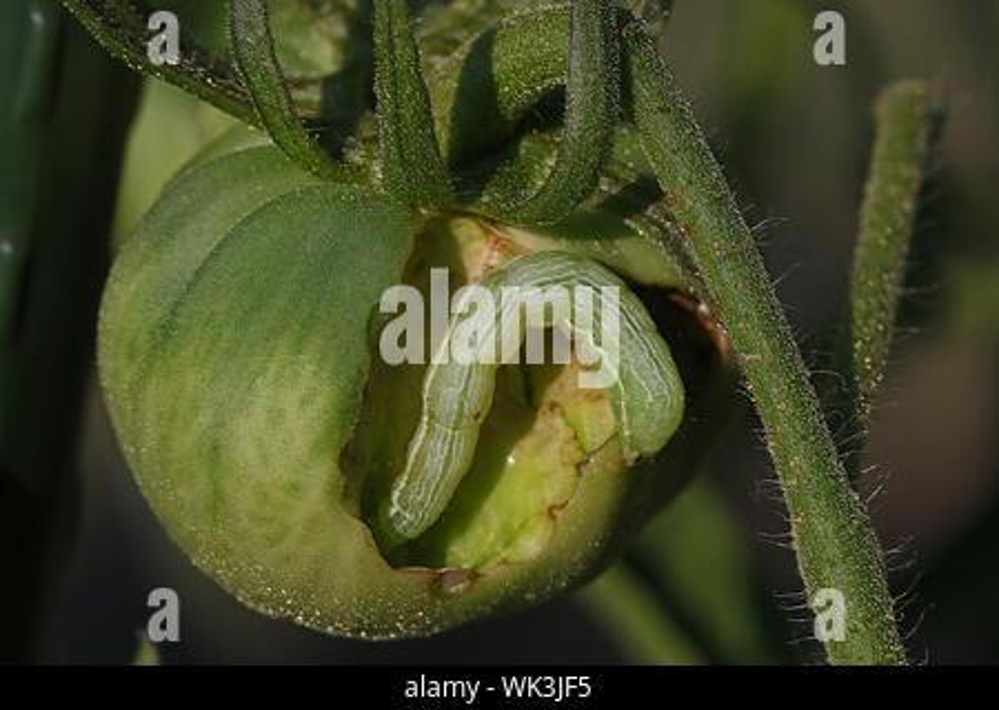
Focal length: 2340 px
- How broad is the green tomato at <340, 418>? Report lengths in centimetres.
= 4.0
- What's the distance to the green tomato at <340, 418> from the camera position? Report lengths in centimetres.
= 15.8
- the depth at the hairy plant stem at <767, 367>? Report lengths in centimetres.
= 14.7
